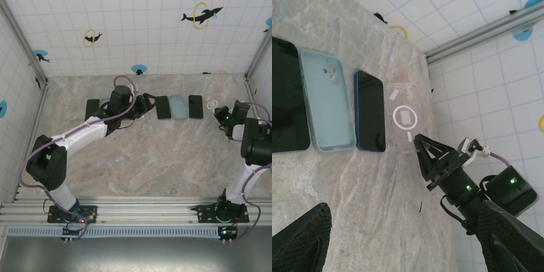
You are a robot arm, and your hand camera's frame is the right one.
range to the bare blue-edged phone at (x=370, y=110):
0.40 metres
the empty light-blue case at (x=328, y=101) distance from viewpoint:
0.34 metres
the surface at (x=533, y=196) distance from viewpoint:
0.35 metres
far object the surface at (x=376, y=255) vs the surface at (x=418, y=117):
the surface at (x=418, y=117)
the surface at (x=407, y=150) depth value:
0.50 metres
